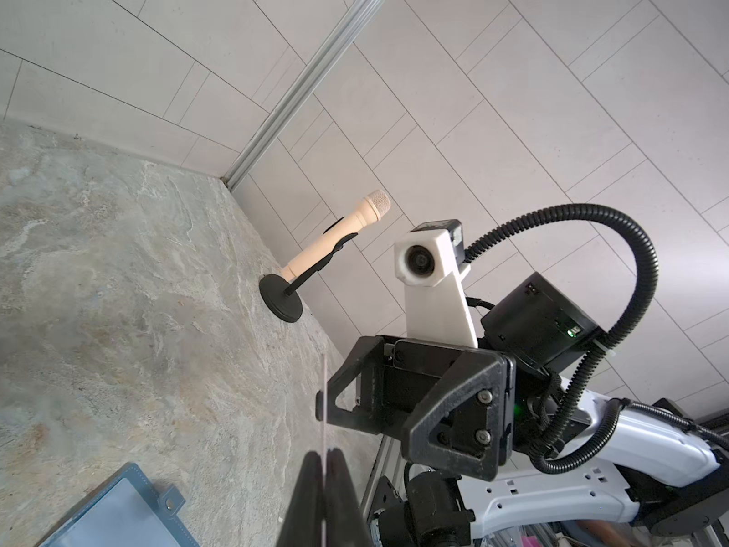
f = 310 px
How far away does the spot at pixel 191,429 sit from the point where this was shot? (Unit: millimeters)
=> about 325 millimeters
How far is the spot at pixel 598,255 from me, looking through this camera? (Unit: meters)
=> about 0.66 meters
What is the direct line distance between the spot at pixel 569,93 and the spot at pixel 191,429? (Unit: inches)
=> about 32 inches
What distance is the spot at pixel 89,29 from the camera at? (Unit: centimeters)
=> about 39 centimeters
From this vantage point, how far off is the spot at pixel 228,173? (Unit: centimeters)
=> about 81 centimeters
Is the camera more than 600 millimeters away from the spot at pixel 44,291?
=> no
